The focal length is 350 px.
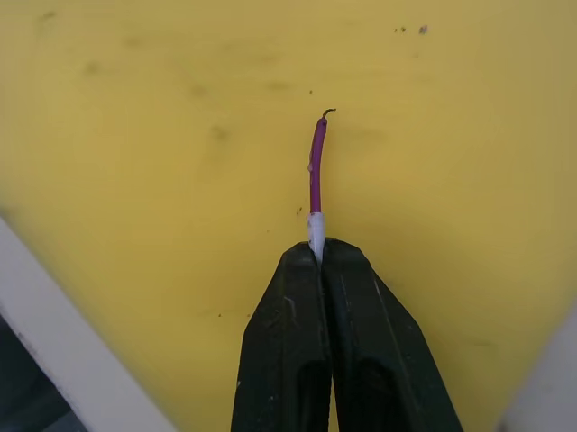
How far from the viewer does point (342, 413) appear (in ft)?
0.213

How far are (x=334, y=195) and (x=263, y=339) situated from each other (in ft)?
0.197

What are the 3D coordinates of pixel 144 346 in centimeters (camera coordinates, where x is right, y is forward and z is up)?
(-4.4, 10.5, -4.0)

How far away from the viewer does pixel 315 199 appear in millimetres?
107

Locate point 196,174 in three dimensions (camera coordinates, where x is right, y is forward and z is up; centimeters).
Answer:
(-3.2, 11.9, 1.4)

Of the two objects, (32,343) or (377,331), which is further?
(32,343)

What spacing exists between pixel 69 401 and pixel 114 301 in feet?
0.106

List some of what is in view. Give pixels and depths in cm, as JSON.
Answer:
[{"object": "dark red candle", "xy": [316, 171], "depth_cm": 11.2}]

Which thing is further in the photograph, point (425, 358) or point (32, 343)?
point (32, 343)

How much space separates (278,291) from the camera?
0.073 m

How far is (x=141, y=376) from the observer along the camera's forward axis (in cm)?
10.4

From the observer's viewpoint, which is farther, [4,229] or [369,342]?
[4,229]

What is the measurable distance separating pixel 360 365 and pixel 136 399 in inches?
3.10

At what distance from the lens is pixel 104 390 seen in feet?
0.346

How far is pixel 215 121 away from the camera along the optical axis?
12.5 centimetres

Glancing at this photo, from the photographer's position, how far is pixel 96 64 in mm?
132

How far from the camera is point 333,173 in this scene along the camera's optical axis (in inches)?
4.55

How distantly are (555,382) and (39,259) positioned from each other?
165mm
